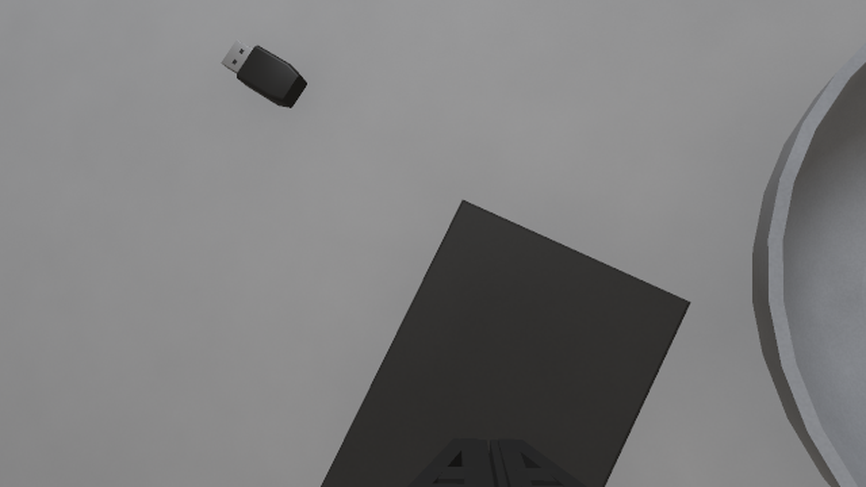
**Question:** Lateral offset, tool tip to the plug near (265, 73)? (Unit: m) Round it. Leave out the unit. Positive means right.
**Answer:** -0.08

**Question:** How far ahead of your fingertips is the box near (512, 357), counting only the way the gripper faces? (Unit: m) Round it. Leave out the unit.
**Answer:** 0.02

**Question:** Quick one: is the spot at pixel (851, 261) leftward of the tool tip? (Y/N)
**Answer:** N

